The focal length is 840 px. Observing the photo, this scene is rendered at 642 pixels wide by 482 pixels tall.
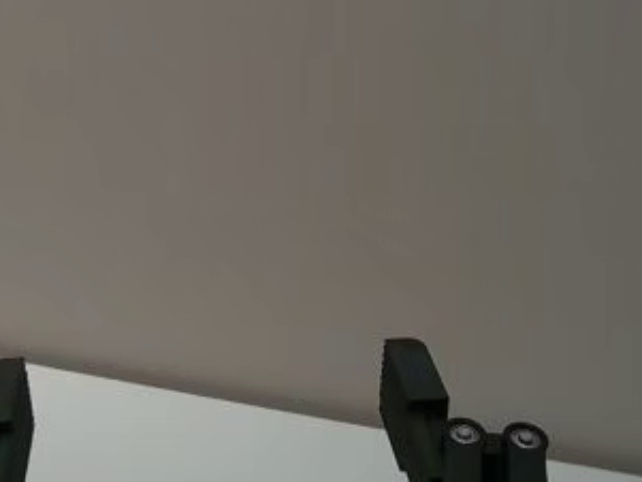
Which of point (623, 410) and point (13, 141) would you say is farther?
point (623, 410)

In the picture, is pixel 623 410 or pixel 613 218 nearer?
pixel 613 218

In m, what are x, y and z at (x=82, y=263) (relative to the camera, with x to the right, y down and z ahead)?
(-0.135, 0.013, 0.463)

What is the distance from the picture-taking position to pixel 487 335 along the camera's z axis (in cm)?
46.5

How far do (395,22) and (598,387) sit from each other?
0.729ft

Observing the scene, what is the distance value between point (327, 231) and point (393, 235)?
0.034 metres

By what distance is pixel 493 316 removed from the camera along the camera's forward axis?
460 millimetres

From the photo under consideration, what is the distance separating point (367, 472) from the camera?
43.8cm

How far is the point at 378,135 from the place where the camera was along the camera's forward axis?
0.419m

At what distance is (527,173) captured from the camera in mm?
424

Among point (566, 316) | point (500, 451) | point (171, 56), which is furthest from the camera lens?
point (566, 316)

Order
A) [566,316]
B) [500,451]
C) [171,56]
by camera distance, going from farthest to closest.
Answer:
[566,316] → [171,56] → [500,451]

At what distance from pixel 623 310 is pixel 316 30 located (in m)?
0.210

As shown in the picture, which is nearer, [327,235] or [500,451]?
[500,451]

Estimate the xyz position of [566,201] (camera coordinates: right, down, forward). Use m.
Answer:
(0.117, -0.020, 0.429)

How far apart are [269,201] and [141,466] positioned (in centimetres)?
14.7

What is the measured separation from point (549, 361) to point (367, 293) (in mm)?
100

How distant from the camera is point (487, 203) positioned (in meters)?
0.432

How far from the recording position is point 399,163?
426 mm

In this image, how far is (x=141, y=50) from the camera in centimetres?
40.7

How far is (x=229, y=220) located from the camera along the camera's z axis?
1.462ft

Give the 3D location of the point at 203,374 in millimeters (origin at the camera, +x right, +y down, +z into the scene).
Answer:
(-68, 76, 487)

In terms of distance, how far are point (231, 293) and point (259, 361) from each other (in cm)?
4.5
